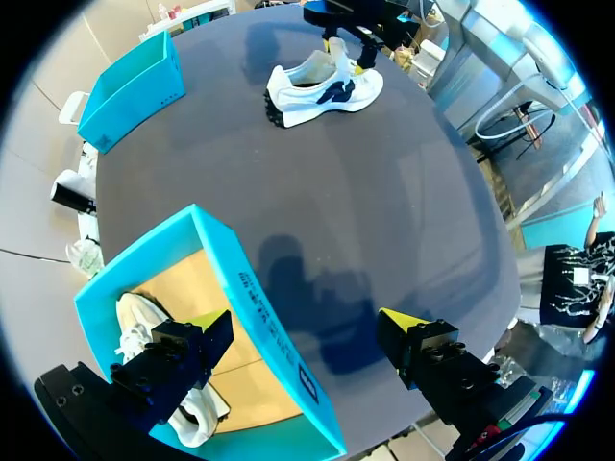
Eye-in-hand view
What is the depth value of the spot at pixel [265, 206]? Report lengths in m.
Around 0.334 m.
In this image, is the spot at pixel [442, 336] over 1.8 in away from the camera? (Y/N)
Y.
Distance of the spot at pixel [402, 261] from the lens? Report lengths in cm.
Around 33.7 cm.
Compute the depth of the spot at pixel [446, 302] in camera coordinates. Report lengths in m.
Around 0.332 m.
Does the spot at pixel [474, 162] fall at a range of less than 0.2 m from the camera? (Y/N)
N.
